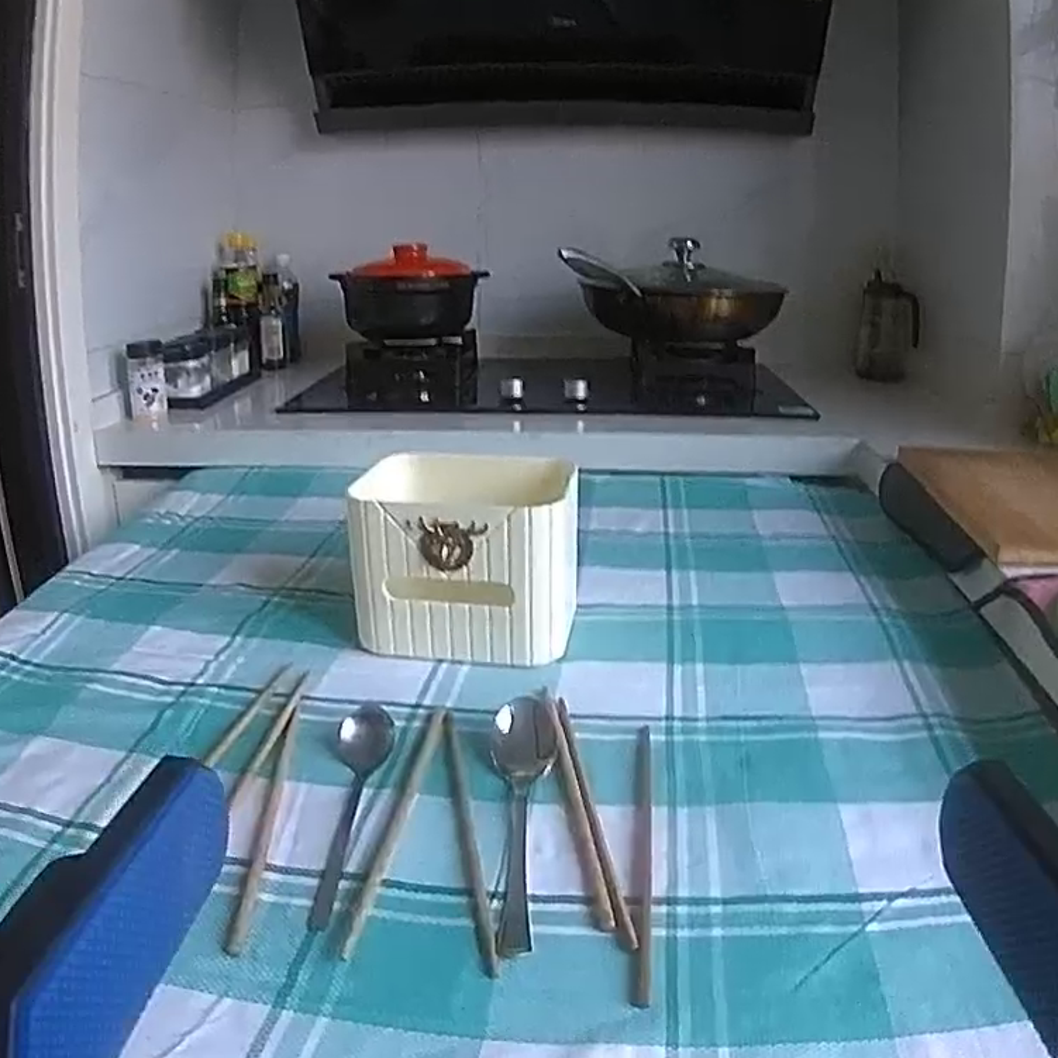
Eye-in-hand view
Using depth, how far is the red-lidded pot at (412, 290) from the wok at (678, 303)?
~395 millimeters

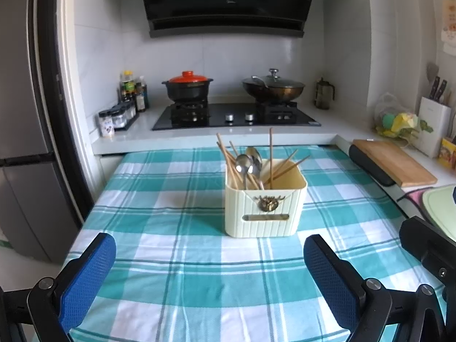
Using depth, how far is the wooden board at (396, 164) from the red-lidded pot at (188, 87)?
~907 millimeters

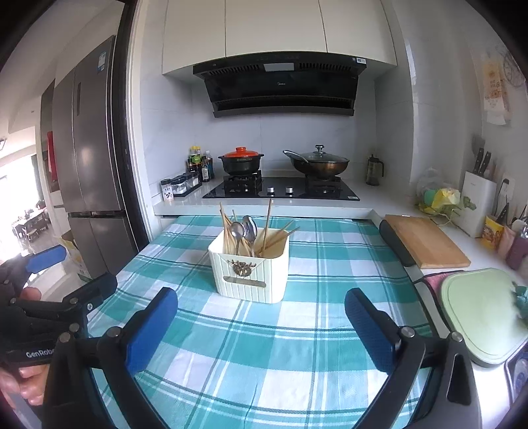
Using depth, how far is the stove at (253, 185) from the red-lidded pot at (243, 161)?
~141 millimeters

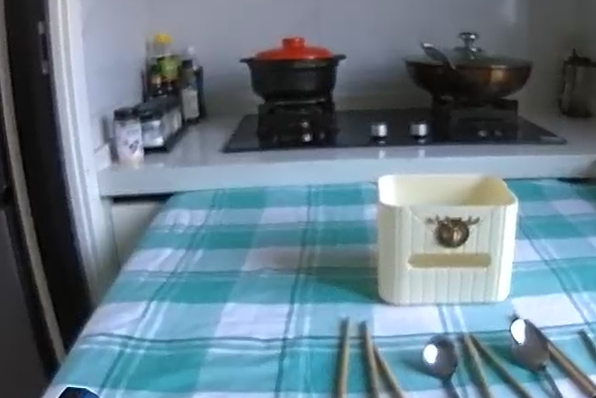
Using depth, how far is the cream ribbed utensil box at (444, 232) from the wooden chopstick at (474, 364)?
~159 millimeters

